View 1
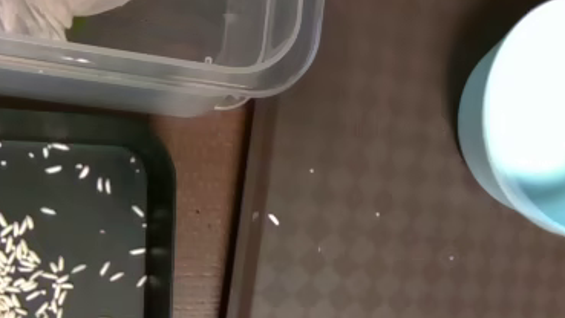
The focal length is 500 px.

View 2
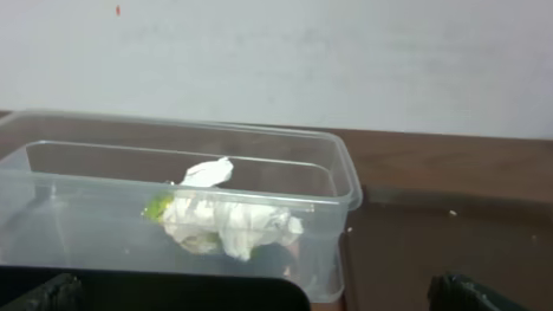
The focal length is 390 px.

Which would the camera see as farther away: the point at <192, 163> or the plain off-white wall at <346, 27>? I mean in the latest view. The plain off-white wall at <346, 27>
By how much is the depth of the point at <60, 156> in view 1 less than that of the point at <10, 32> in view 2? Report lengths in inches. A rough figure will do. 13 inches
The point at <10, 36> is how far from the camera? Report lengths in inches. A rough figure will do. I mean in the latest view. 22 inches
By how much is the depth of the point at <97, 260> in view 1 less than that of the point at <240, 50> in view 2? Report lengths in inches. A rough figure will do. 14 inches
